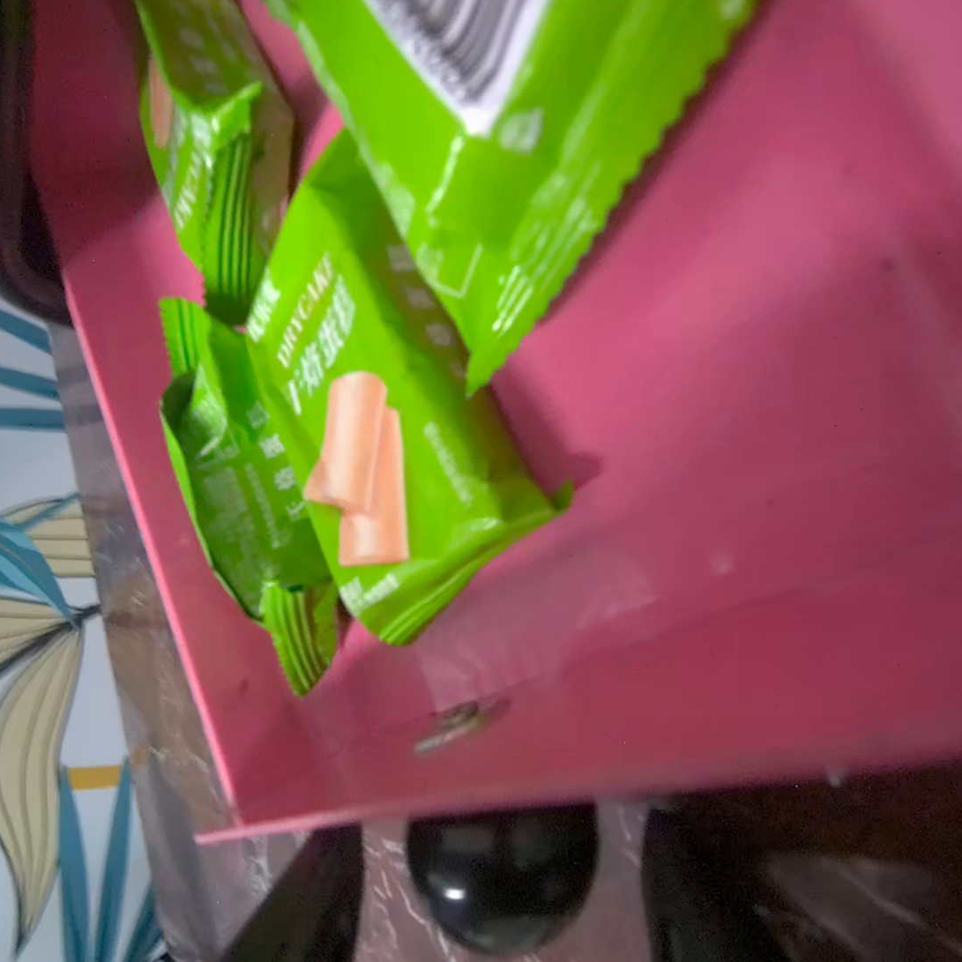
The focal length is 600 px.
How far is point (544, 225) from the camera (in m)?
0.069
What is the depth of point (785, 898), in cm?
8.5
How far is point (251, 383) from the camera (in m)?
0.126
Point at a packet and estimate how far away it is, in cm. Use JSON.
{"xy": [421, 492], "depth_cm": 9.3}
